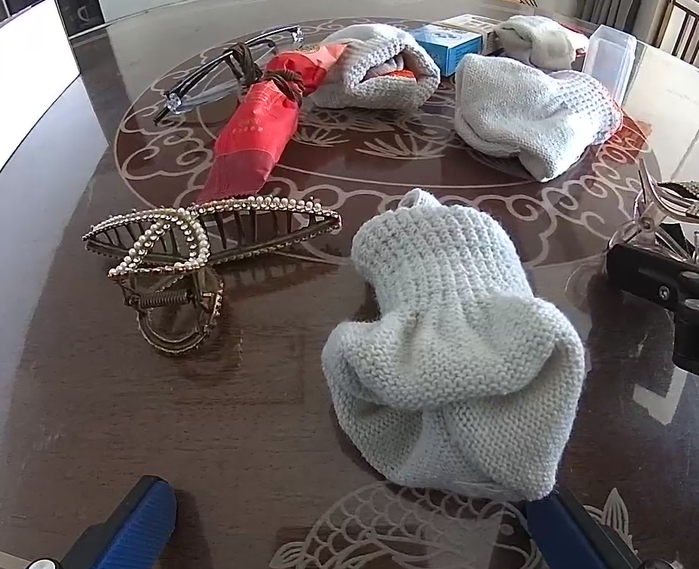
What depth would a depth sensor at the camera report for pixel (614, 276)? 14.7 centimeters.
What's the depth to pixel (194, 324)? 14.0 centimeters.
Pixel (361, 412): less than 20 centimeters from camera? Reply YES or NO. YES.
